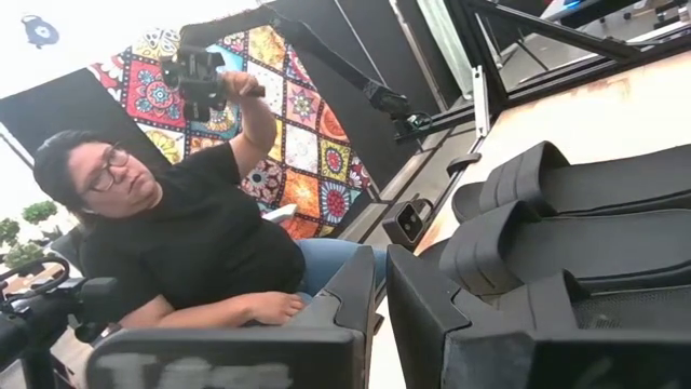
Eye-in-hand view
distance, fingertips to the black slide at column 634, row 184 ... 32.0 cm.
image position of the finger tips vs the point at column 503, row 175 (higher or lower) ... Lower.
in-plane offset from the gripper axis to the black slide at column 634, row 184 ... Right: 24.6 cm, down: 4.3 cm.
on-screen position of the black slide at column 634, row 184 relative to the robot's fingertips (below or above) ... Above.
